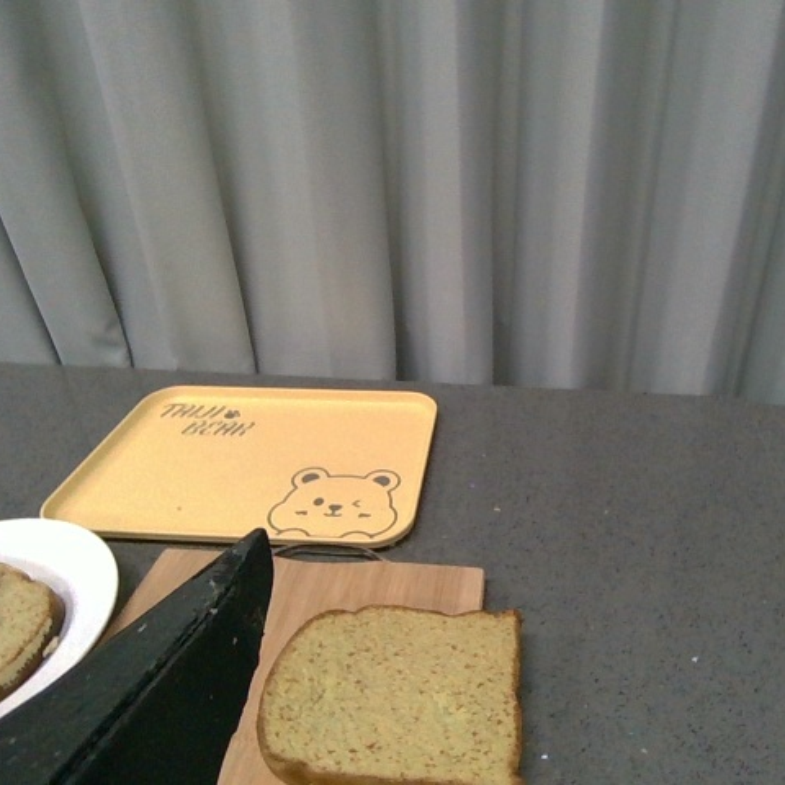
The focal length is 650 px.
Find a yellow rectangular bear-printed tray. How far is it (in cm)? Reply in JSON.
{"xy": [198, 466], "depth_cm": 59.8}
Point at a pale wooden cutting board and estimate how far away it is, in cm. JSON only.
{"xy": [380, 583], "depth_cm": 46.0}
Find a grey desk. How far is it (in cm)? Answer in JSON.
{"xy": [671, 509], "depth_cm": 54.8}
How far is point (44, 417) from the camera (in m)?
0.677
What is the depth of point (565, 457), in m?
0.616
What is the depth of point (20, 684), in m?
0.387
